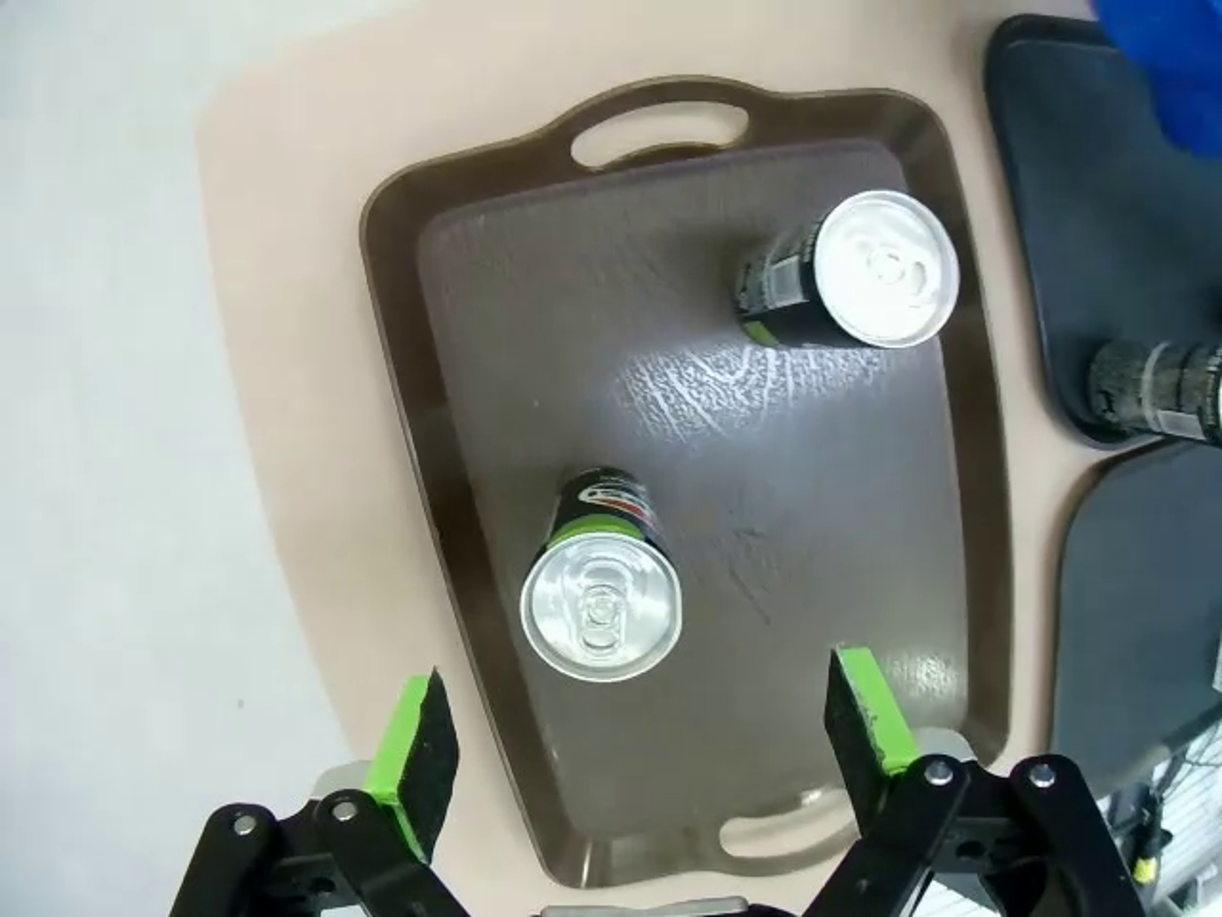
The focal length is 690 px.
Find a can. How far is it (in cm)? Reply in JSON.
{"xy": [600, 593], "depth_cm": 21.6}
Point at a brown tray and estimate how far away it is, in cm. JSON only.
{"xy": [562, 335], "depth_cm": 31.6}
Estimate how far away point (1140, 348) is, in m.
0.294
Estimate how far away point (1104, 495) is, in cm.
35.2
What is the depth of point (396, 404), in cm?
29.3
